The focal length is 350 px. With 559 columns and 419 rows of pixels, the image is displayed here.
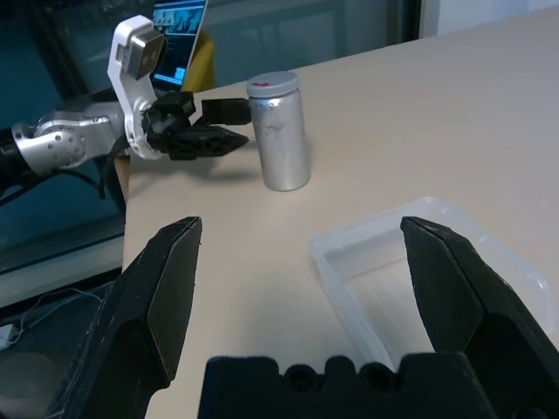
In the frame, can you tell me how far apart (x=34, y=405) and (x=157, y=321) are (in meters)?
0.413

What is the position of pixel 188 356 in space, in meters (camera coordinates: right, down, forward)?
(-0.058, 0.100, 0.234)

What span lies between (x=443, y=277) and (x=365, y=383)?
0.159 ft

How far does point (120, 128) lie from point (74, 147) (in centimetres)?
5.1

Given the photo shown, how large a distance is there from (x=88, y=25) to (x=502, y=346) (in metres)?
1.466

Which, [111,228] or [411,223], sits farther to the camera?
[111,228]

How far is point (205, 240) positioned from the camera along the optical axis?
339 millimetres

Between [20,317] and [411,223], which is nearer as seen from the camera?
[411,223]

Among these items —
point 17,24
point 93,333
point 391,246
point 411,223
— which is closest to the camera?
point 93,333

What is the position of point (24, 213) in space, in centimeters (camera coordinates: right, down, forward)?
(-102.2, 1.7, 141.2)

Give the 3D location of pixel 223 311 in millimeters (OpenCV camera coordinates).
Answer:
(-38, 77, 261)

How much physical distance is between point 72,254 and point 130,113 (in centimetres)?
137.8

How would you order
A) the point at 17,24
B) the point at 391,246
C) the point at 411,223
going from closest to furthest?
the point at 411,223
the point at 391,246
the point at 17,24

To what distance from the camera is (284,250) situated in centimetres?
30.7

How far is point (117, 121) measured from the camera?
0.363 metres

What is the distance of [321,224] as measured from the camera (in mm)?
327

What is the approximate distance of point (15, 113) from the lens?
48.67 inches

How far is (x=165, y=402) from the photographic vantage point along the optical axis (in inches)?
8.24

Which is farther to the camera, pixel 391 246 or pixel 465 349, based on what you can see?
pixel 391 246

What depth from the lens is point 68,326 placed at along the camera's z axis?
129.6 centimetres

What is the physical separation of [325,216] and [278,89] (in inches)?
5.10

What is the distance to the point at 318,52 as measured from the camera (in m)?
1.467

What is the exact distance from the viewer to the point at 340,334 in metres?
0.227
